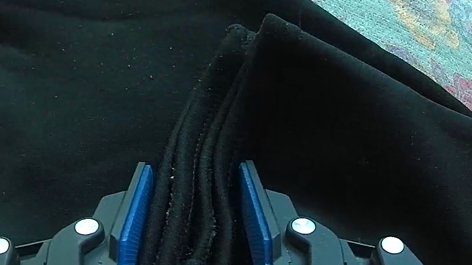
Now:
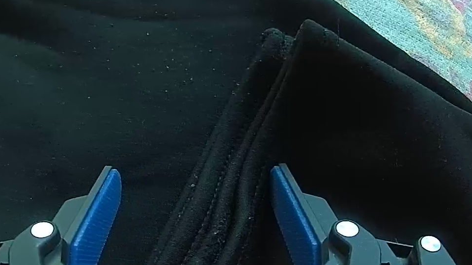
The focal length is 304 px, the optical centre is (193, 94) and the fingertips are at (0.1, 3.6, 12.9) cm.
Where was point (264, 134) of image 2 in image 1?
[229, 131]
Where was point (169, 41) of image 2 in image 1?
[132, 40]
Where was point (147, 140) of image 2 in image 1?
[107, 135]
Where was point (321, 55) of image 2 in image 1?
[283, 49]
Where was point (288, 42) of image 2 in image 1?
[250, 37]
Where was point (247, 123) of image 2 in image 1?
[210, 119]
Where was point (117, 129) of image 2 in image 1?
[80, 125]
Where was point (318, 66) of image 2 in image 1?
[280, 61]
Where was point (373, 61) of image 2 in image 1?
[338, 54]
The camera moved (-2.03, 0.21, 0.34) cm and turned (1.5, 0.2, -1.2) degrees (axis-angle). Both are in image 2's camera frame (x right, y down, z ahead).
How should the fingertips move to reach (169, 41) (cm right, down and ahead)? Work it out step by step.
In image 1: (132, 40)
Lens distortion: small
With the camera's turn undone = (132, 40) rotated by (-1.5, -0.2, 1.2) degrees = (132, 47)
Disparity in x = 132 - 169 = -37 px
Pixels from centre = 132 - 193 = -61 px
Depth = (focal length · move right - pixels from centre · move ahead) / disparity = (304 · (-2.03) - (-61) · 0.34) / (-37) = (-617.12 - (-20.74)) / (-37) = -596.38 / (-37) = 16.1 cm
Right of the camera = (x - centre x) · depth / focal length = (169 - 193) · 16.1 / 304 = -1.3 cm
Down from the camera = (y - centre y) · depth / focal length = (41 - 94) · 16.1 / 304 = -2.8 cm
From the fingertips = (right, down, depth) - fingertips = (-1.3, -2.8, 16.1) - (0.1, 3.6, 12.9) = (-1.4, -6.4, 3.2) cm
Between the fingers? no
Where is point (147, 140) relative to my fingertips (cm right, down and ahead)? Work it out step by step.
In image 1: (107, 135)
Lens distortion: small
With the camera's turn undone = (107, 135) rotated by (-1.5, -0.2, 1.2) degrees = (105, 141)
Disparity in x = 105 - 147 = -42 px
Pixels from centre = 105 - 193 = -88 px
Depth = (focal length · move right - pixels from centre · move ahead) / disparity = (304 · (-2.03) - (-88) · 0.34) / (-42) = (-617.12 - (-29.92)) / (-42) = -587.2 / (-42) = 14.0 cm
Right of the camera = (x - centre x) · depth / focal length = (147 - 193) · 14.0 / 304 = -2.1 cm
Down from the camera = (y - centre y) · depth / focal length = (140 - 94) · 14.0 / 304 = 2.1 cm
From the fingertips = (right, down, depth) - fingertips = (-2.1, 2.1, 14.0) - (0.1, 3.6, 12.9) = (-2.2, -1.5, 1.1) cm
Between the fingers? maybe
